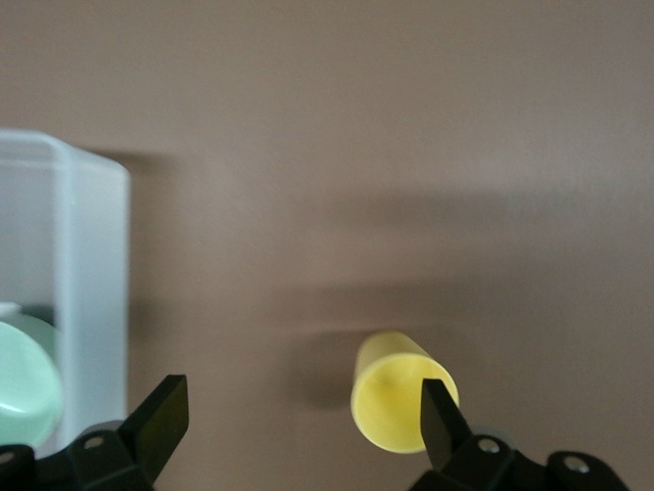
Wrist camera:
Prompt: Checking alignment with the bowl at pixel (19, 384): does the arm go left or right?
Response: It's left for the bowl at pixel (19, 384).

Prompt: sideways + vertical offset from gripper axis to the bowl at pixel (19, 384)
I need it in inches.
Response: It's 10.6 inches left and 3.0 inches down in the gripper's frame.

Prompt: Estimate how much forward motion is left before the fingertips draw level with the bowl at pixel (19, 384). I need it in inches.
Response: Around 7.3 inches forward.

